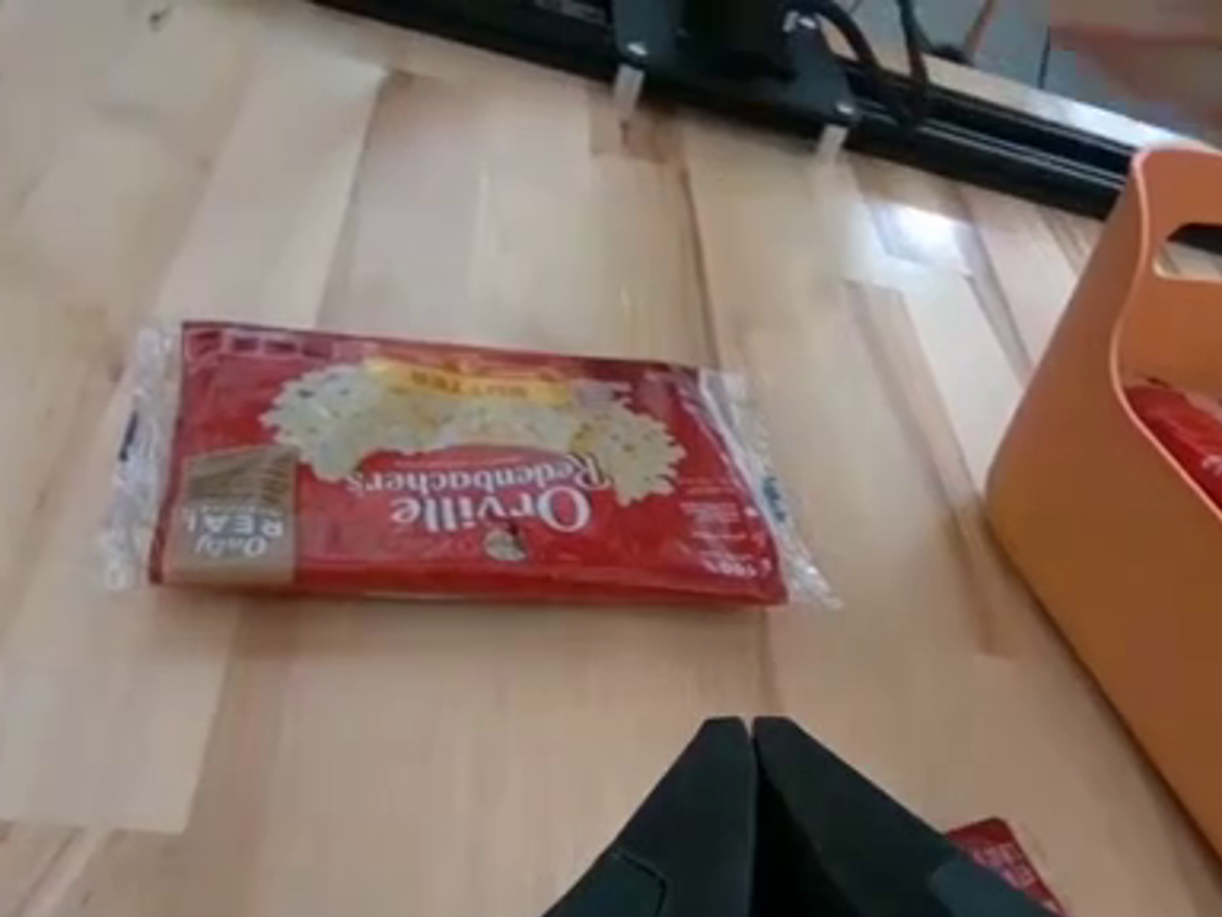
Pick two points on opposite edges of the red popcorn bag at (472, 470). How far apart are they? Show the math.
Physical size ≈ 18.8 cm
Edges: (124, 449), (778, 489)
Size in the image = √((778 - 124)² + (489 - 449)²) = 655 px
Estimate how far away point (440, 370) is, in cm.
30.0
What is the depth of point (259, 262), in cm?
32.9
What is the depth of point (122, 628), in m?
0.229
